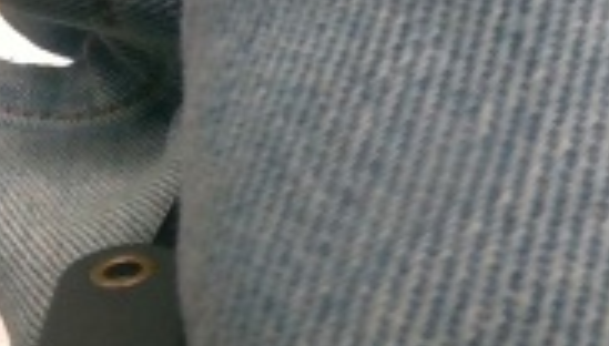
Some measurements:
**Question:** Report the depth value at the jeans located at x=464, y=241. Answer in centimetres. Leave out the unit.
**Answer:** 5.7

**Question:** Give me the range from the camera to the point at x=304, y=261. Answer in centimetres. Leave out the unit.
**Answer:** 6.2

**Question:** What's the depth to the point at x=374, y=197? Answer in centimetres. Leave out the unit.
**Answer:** 6.0

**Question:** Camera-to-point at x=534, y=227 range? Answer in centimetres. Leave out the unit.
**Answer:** 5.7

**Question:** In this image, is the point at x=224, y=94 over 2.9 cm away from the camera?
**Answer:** Yes

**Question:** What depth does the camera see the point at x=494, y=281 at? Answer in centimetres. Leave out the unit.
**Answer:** 5.6

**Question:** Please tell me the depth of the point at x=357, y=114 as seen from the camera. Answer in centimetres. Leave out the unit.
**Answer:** 6.3

